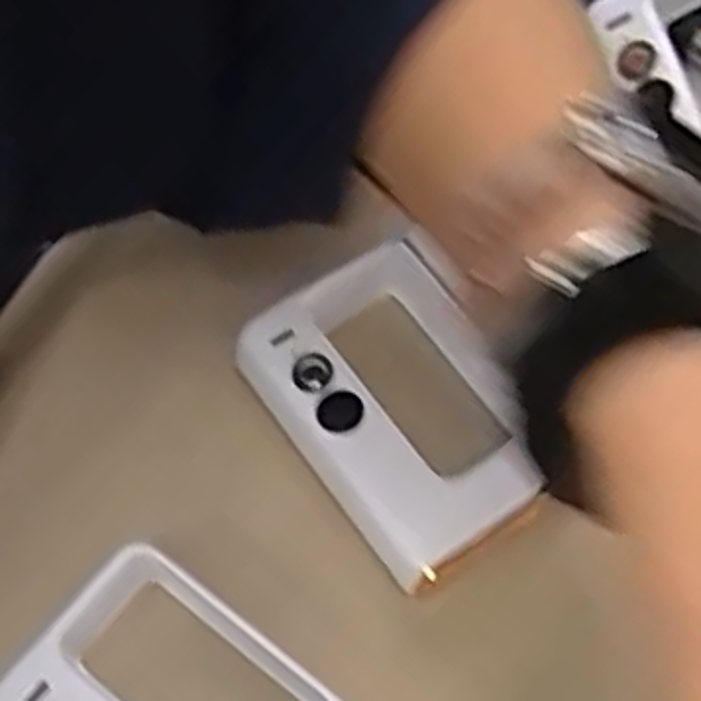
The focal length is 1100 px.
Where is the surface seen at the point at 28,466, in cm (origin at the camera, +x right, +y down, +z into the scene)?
(-10.6, 3.8, 35.2)

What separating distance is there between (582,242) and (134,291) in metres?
0.185

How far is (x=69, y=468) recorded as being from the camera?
13.90 inches

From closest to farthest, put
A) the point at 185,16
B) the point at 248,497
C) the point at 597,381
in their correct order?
the point at 597,381
the point at 185,16
the point at 248,497

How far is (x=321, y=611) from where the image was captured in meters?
0.334

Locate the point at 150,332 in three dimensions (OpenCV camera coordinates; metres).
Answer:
(-0.066, -0.006, 0.359)

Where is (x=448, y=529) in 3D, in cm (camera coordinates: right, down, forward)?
(2.8, 5.1, 31.2)

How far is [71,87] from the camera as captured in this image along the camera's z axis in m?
0.266

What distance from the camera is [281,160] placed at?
288 millimetres

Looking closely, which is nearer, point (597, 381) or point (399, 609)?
point (597, 381)

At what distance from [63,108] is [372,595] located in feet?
0.542

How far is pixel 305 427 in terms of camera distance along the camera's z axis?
32.8 cm

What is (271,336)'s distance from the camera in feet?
1.108

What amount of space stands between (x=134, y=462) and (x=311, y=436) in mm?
66

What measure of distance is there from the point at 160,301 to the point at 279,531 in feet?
0.280

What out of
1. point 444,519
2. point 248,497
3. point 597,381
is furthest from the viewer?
point 248,497

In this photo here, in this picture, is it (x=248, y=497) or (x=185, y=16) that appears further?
(x=248, y=497)

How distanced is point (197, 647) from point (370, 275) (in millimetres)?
131

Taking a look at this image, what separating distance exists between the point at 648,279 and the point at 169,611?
7.21 inches

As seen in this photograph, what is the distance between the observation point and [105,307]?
360 mm

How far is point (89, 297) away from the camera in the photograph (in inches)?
14.21

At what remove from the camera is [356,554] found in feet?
1.101

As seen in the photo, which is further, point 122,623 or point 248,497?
point 248,497
